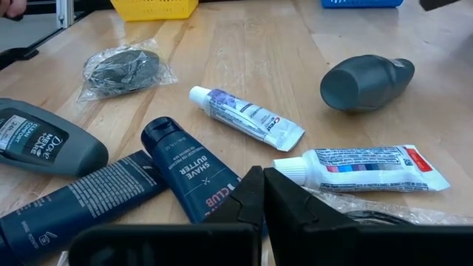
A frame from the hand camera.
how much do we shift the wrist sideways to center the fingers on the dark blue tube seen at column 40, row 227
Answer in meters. 0.112 m left, roughly.
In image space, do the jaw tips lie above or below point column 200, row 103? The jaw tips appear below point column 200, row 103 in the image.
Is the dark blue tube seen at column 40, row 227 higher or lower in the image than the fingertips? The dark blue tube seen at column 40, row 227 is lower in the image.
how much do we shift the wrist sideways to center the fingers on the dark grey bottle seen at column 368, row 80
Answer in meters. 0.085 m right, roughly.
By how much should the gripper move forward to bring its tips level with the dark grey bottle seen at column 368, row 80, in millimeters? Around 83 mm forward.
